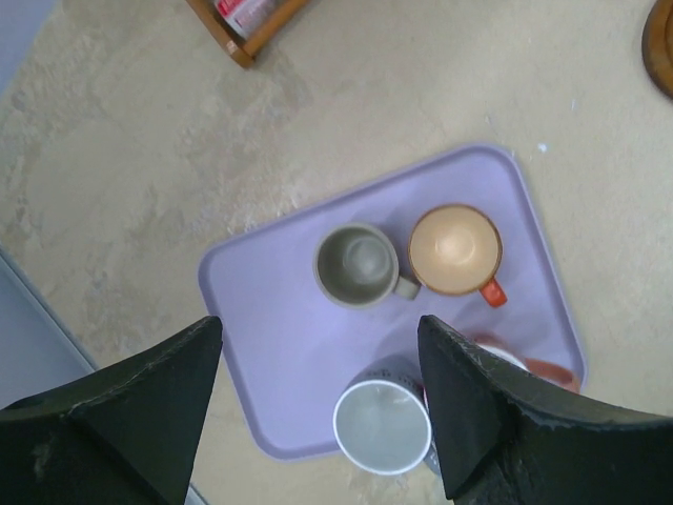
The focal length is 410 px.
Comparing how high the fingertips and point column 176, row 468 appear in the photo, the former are higher.
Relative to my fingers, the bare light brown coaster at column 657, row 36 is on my right.
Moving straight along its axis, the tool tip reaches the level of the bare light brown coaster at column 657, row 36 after 21.8 cm.
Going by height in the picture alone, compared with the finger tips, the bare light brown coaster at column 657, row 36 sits higher.
